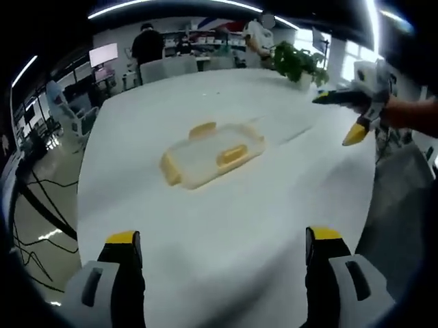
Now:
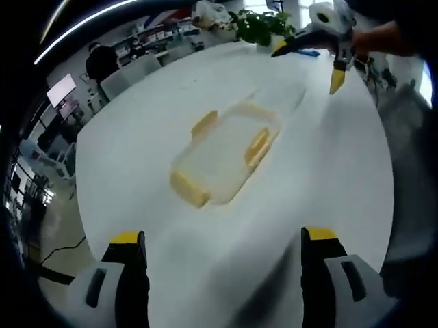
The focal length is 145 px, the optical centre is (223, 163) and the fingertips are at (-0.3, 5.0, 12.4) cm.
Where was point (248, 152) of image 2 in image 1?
[219, 157]
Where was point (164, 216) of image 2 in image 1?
[143, 183]
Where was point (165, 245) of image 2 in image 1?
[133, 204]
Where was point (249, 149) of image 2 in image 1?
[221, 155]
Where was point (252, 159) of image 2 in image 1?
[223, 164]
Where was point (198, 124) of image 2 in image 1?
[197, 128]
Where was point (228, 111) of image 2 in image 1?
[226, 126]
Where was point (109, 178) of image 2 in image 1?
[115, 145]
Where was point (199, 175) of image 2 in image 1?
[182, 163]
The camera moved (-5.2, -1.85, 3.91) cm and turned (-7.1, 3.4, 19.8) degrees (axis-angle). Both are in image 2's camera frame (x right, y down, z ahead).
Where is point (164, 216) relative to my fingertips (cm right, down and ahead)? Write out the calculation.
Match in image 1: (143, 183)
Lens distortion: noticeable, but triangulation still works here
With the camera's turn undone = (143, 183) rotated by (7.1, -3.4, -19.8) degrees = (142, 193)
Shift in y = 193 - 216 = -23 px
Pixels from centre = 193 - 163 = 30 px
Depth = (focal length * move down - pixels from centre * move ahead) / shift = (145 * (-1.85) - 30 * 3.91) / (-23) = (-268.25 - 117.3) / (-23) = -385.55 / (-23) = 16.8 cm
Right of the camera ≈ -7.5 cm
Down from the camera ≈ 6.8 cm
Offset = (right, down, depth) - fingertips = (-7.5, 6.8, 16.8) - (-0.3, 5.0, 12.4) = (-7.2, 1.8, 4.4) cm
Between the fingers? no
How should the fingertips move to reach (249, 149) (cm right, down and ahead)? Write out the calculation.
Match in image 1: (221, 155)
Lens distortion: small
With the camera's turn undone = (221, 155) rotated by (7.1, -3.4, -19.8) degrees = (207, 140)
Shift in x = 207 - 249 = -42 px
Pixels from centre = 207 - 223 = -16 px
Depth = (focal length * move right - pixels from centre * move ahead) / shift = (145 * (-5.2) - (-16) * 3.91) / (-42) = (-754 - (-62.56)) / (-42) = -691.44 / (-42) = 16.5 cm
Right of the camera = (x - centre x) * depth / focal length = (249 - 223) * 16.5 / 145 = 3.0 cm
Down from the camera = (y - centre y) * depth / focal length = (149 - 163) * 16.5 / 145 = -1.6 cm
Offset = (right, down, depth) - fingertips = (3.0, -1.6, 16.5) - (-0.3, 5.0, 12.4) = (3.3, -6.6, 4.1) cm
Between the fingers? no
